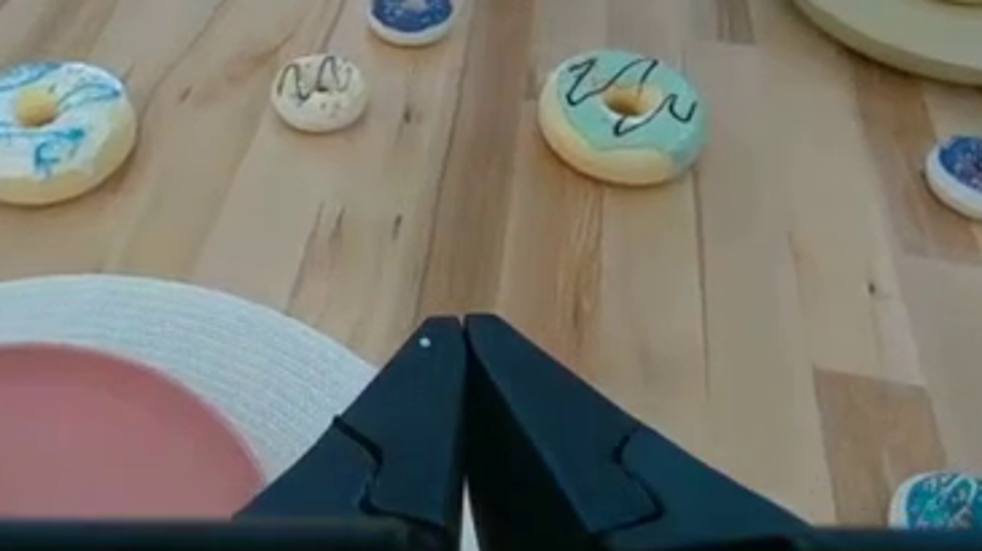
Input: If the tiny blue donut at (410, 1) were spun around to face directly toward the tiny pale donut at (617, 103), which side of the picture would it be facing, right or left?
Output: right
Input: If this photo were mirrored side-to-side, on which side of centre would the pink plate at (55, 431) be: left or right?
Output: right
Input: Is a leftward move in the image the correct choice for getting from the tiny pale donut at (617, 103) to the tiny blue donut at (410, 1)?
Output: yes
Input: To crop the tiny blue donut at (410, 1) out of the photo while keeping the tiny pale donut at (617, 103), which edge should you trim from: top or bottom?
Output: top
